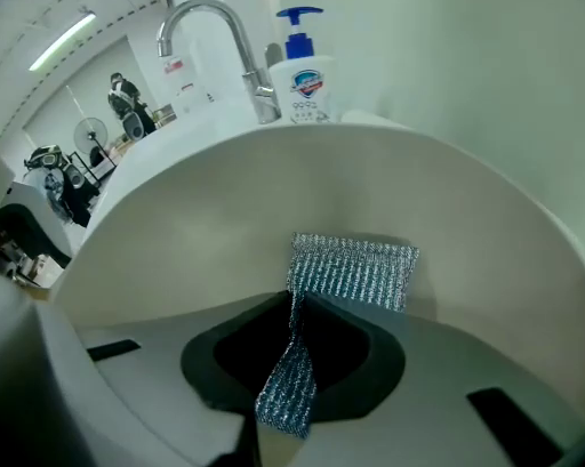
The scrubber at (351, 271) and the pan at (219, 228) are 4.3in apart.
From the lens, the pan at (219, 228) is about 5.4in away.
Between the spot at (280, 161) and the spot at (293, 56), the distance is 5.1in.
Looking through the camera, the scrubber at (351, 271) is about 4.8in away.
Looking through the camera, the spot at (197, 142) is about 16.7in away.
